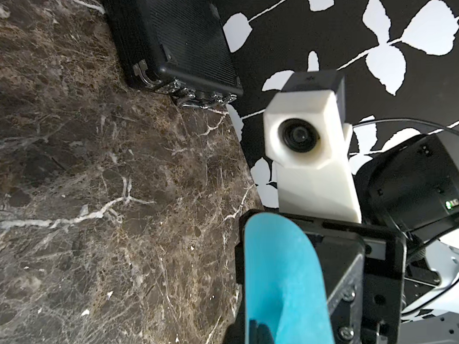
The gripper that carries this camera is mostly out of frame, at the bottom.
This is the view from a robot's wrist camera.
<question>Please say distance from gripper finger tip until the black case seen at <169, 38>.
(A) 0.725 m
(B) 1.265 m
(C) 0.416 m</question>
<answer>C</answer>
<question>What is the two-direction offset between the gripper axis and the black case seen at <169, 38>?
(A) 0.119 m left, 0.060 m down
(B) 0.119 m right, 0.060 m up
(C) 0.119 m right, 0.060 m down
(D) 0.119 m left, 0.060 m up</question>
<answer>D</answer>
